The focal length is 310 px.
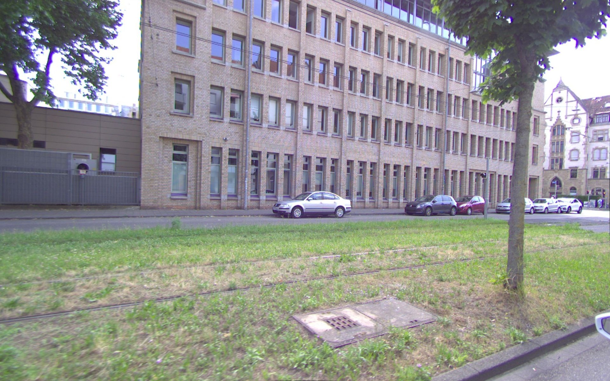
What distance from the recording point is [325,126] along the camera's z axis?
22.7 meters

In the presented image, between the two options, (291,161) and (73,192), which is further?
(291,161)

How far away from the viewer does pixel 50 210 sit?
45.9 ft

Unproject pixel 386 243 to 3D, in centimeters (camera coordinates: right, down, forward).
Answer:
(211, 131, 828)

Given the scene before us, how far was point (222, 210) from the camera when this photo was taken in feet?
56.3

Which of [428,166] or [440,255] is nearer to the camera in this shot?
[440,255]

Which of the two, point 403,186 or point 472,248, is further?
point 403,186

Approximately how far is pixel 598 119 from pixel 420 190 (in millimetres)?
59561

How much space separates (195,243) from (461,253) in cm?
630

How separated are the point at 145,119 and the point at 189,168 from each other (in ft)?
10.9

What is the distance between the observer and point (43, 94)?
13663 mm

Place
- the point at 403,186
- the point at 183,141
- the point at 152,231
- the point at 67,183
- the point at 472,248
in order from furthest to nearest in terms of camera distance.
the point at 403,186
the point at 183,141
the point at 67,183
the point at 152,231
the point at 472,248

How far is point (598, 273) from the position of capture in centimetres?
581

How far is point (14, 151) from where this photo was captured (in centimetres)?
1438

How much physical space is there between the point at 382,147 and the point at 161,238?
20.6 metres

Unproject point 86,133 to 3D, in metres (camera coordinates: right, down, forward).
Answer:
(-12.76, -3.29, 18.11)

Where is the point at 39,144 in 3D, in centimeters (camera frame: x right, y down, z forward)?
(-1464, -256, 1712)

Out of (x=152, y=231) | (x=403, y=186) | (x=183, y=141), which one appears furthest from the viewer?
(x=403, y=186)

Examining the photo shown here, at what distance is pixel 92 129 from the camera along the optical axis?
18240mm

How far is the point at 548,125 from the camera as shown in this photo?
67220 millimetres

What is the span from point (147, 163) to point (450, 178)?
86.3ft

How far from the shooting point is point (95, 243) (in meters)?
7.08

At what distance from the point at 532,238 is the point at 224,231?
10.1 metres
